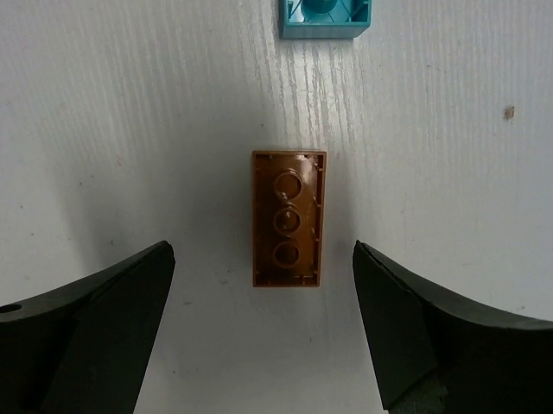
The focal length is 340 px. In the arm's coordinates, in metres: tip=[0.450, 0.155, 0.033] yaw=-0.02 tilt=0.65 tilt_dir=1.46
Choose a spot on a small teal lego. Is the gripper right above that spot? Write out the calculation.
Small teal lego: pixel (306, 19)
Where the gripper would land: (262, 243)
Gap right in the picture ≈ 0.016 m
Gap up in the picture ≈ 0.093 m
Picture right, in the arm's axes = (cos(yaw), sin(yaw)) = (cos(-0.02), sin(-0.02)) = (1.000, -0.020)
Picture up, in the arm's axes = (-sin(yaw), cos(yaw)) = (0.020, 1.000)
Move = gap right · picture right + gap up · picture up = 0.016 · (1.000, -0.020) + 0.093 · (0.020, 1.000) = (0.018, 0.093) m
New position = tip + move = (0.450, 0.155) + (0.018, 0.093) = (0.468, 0.248) m
Distance to move = √(0.018² + 0.093²) = 0.095 m
Lined up (within 0.02 m)? 0.095 ≥ 0.02, so no
